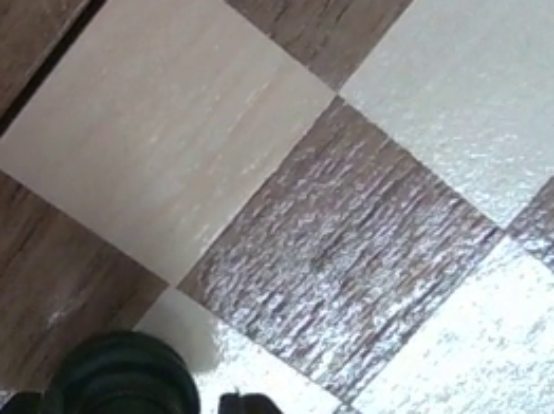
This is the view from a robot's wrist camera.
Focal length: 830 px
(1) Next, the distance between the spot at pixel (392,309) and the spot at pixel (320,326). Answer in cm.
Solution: 1.0 centimeters or so.
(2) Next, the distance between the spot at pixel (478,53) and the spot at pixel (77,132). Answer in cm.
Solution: 4.8 centimeters or so.
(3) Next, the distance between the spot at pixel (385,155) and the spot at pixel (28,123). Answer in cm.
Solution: 4.3 centimeters or so.
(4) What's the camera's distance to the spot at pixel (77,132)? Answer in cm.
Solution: Approximately 9.2 centimeters.
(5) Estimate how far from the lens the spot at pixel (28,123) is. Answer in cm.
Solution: Somewhere near 9.1 centimeters.
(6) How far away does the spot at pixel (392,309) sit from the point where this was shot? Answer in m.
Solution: The depth is 0.111 meters.
